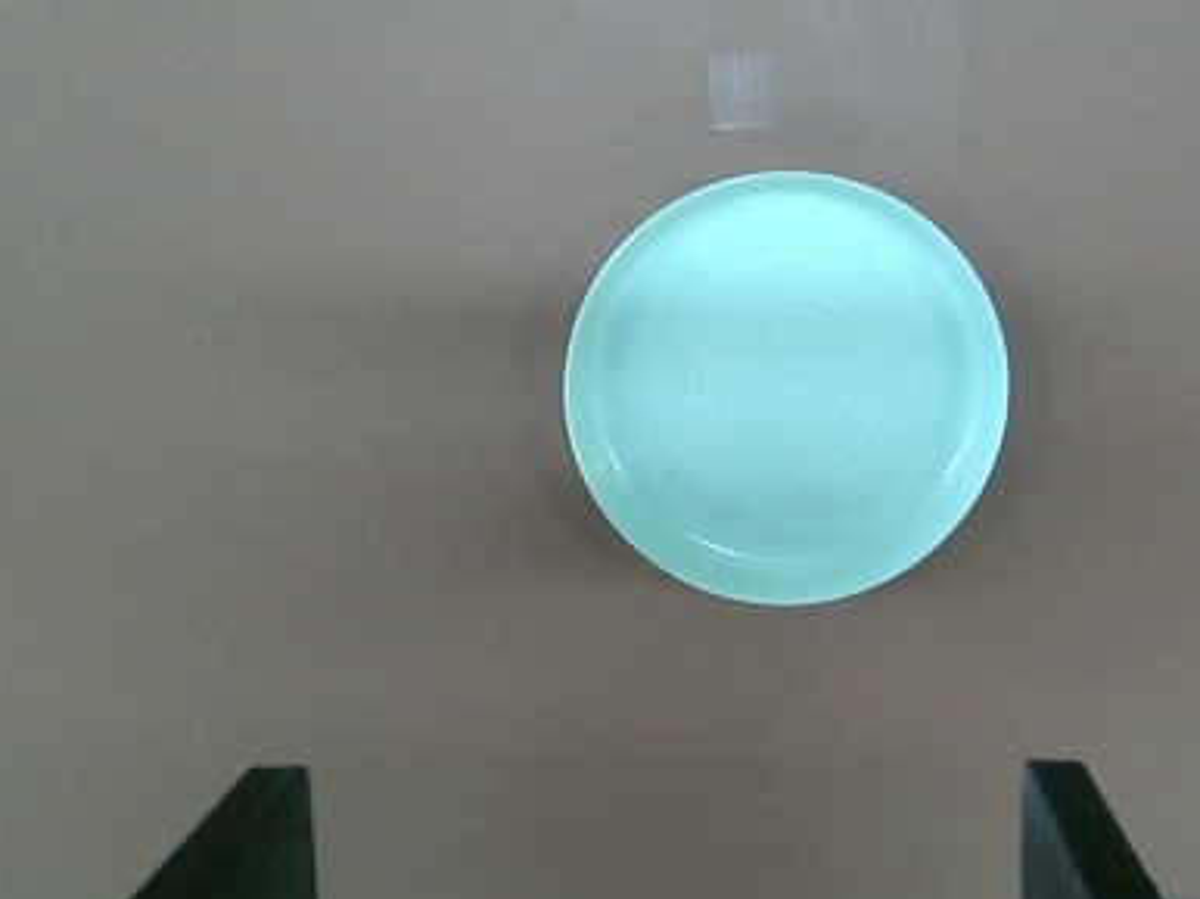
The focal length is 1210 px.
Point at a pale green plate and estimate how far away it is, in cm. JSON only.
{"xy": [784, 390], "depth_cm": 51.8}
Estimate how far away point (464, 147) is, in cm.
49.7
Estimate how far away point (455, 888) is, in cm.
55.3
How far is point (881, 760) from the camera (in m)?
0.547
